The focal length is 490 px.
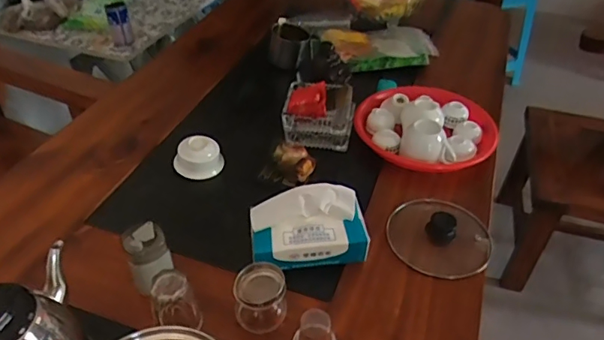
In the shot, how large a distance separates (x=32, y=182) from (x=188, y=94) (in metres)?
0.361

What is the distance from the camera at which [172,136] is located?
84.3 cm

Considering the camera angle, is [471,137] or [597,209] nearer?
[471,137]

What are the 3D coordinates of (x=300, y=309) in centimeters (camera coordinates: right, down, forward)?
(-0.2, 17.8, 62.2)

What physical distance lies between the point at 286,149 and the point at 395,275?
0.283 meters

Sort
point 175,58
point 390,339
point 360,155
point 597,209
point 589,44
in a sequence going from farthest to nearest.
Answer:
1. point 589,44
2. point 597,209
3. point 175,58
4. point 360,155
5. point 390,339

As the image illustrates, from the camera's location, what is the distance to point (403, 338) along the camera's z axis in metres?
0.607

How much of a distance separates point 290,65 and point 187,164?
40.3cm

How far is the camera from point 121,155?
2.825 feet

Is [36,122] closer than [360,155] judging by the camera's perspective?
No

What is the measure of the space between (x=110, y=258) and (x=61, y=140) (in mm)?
373

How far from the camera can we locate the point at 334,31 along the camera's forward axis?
3.862 feet

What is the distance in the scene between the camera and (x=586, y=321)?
4.642 ft

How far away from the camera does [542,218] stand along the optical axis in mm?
1338

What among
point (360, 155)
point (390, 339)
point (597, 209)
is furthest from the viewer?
point (597, 209)

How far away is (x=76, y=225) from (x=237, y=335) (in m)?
0.317

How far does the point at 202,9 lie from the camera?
1850 mm

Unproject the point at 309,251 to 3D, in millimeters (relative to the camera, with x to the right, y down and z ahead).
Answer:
(10, 109, 651)

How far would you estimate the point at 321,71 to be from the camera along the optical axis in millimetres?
1015

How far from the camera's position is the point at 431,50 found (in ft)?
3.684

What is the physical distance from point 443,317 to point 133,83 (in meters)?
0.781

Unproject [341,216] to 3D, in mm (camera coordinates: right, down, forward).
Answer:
(54, 64, 672)

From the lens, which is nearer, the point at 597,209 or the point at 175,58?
the point at 175,58
